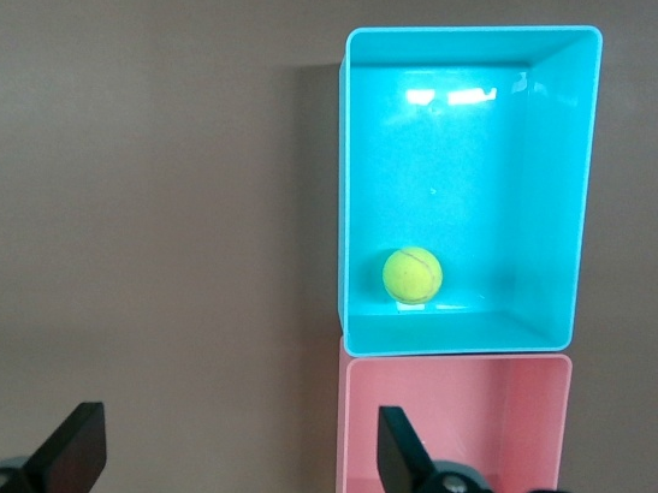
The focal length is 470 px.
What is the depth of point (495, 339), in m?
0.502
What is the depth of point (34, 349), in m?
0.572
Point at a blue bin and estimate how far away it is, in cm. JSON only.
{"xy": [467, 122], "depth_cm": 54.1}
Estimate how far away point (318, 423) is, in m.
0.600
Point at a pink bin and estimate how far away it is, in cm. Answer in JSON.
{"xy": [485, 413], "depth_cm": 60.2}
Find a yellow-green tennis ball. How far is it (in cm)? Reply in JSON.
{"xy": [413, 275], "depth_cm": 50.8}
